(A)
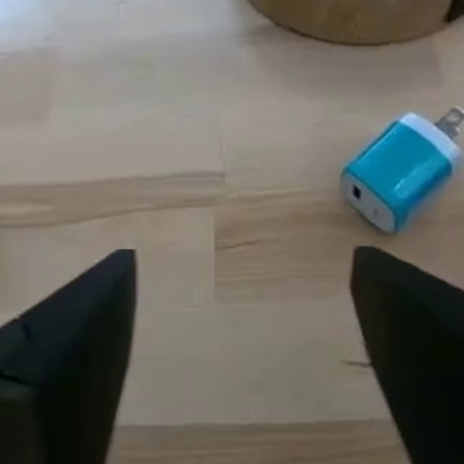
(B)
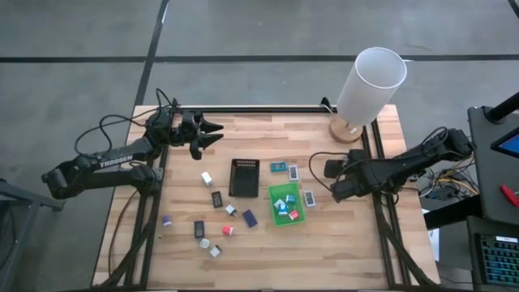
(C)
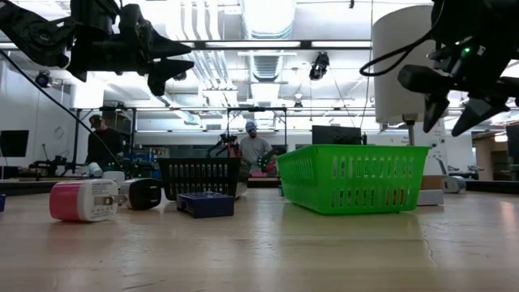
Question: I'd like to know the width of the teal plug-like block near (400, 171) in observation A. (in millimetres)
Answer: about 28 mm

